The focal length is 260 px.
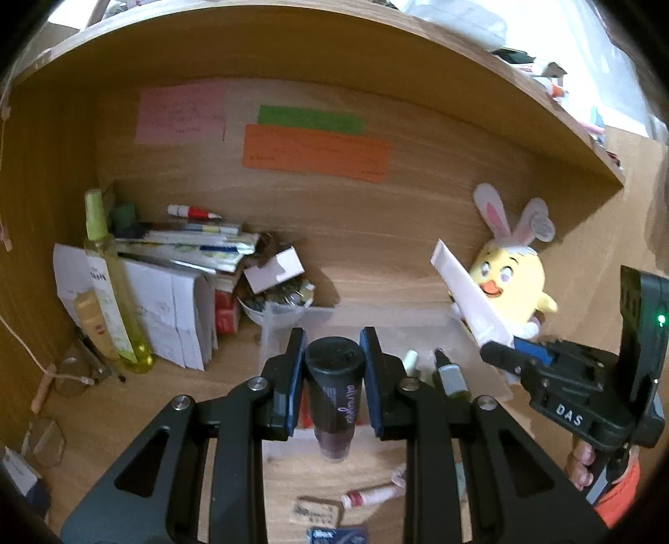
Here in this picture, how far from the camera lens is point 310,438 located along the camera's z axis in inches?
6.72

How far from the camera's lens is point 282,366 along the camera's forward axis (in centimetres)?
8.8

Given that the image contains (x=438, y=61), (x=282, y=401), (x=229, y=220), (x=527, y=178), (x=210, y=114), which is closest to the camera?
(x=282, y=401)

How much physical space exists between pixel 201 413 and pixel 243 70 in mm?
344

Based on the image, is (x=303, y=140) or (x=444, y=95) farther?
(x=303, y=140)

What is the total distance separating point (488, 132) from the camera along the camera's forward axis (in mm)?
338

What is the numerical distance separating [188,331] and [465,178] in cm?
46.0

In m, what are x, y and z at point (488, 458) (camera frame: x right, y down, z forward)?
(0.039, 0.048, 0.043)

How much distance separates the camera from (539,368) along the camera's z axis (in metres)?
0.12

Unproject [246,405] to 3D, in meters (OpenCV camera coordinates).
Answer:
(-0.026, 0.040, 0.065)

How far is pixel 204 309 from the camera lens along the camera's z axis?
260 millimetres

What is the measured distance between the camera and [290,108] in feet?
0.96

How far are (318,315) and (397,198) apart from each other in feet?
0.71

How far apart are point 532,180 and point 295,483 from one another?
61.3 centimetres

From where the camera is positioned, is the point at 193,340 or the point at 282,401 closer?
the point at 282,401

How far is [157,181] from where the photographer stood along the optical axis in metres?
0.30

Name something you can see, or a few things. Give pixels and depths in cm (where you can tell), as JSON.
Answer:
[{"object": "pinkish tube", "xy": [467, 297], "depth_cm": 20.2}, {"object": "black cap", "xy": [335, 389], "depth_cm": 9.3}, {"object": "clear plastic bin", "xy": [317, 323]}]

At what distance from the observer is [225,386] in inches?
10.26
